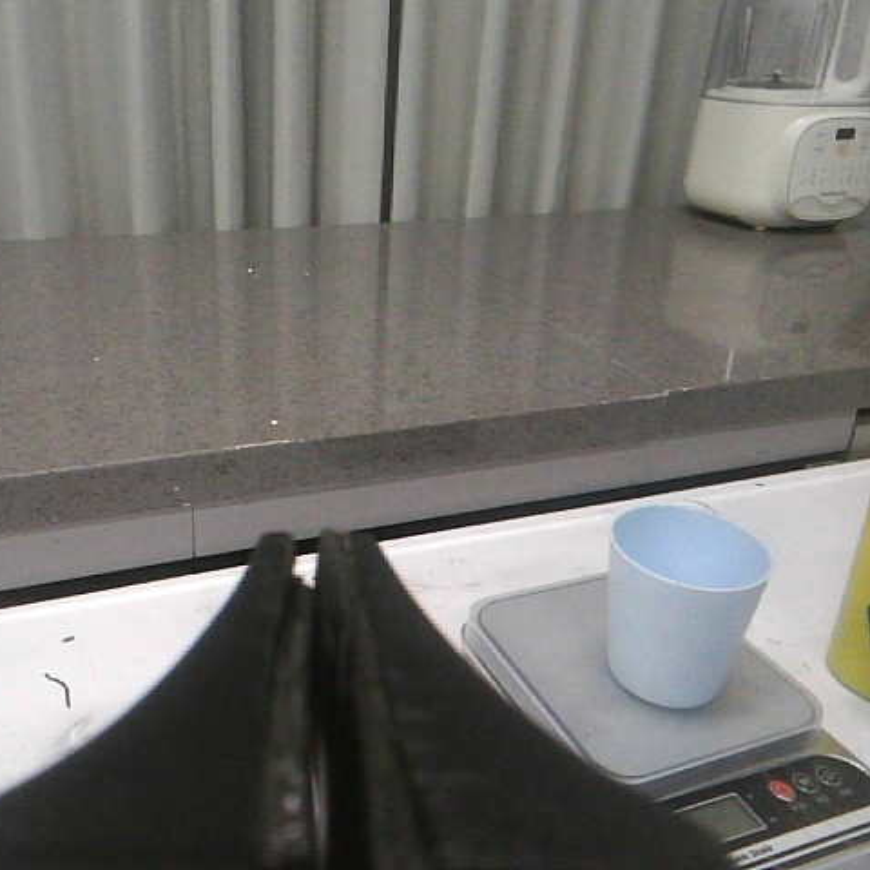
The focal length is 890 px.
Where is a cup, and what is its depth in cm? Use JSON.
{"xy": [684, 599], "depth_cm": 41.7}
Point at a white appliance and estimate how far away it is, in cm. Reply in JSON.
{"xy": [789, 111], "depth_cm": 115.6}
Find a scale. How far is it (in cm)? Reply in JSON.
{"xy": [557, 655], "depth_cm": 49.4}
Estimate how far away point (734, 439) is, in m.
0.754
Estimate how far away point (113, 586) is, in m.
0.615
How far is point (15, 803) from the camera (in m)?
0.061
